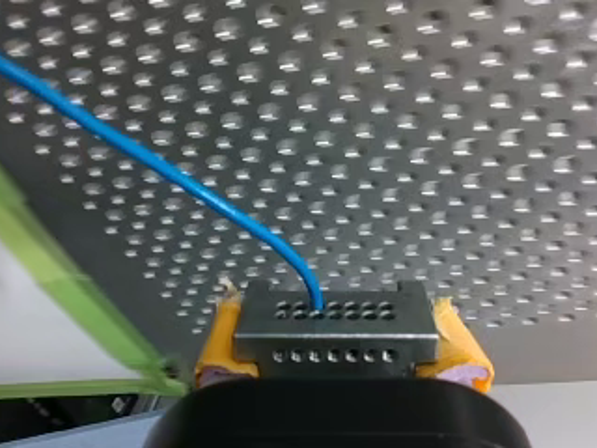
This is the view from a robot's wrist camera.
Input: Does point (318,325) lie beyond 6 centimeters of the camera? (yes/no)
Output: Yes
Input: Does point (21,331) lie beyond 70 centimeters of the camera? (yes/no)
Output: No
Input: Does point (568,210) lie beyond 60 centimeters of the camera? (yes/no)
Output: No
Input: Does point (53,286) lie beyond 97 centimeters of the camera? (yes/no)
Output: No
Input: Does point (512,172) lie beyond 50 centimeters of the camera? (yes/no)
Output: No
Input: Does point (590,129) lie beyond 9.6 centimeters of the camera? (yes/no)
Output: Yes
Input: From the camera, how far is point (575,370)? Give it in cm.
Output: Around 34.9 centimeters
